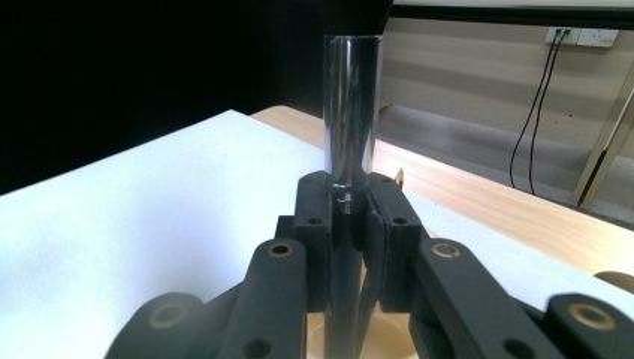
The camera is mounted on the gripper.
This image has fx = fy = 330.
**Question:** From the surface at (474, 141), how far is the surface at (428, 133)?
**Answer:** 0.24 m

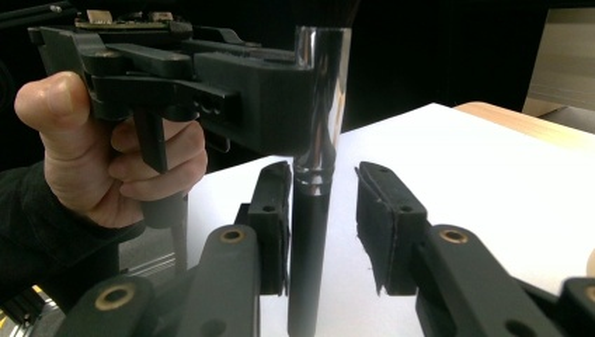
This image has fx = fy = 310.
**Question:** From the surface at (584, 111), how far is the surface at (315, 114)?
**Answer:** 2.21 m

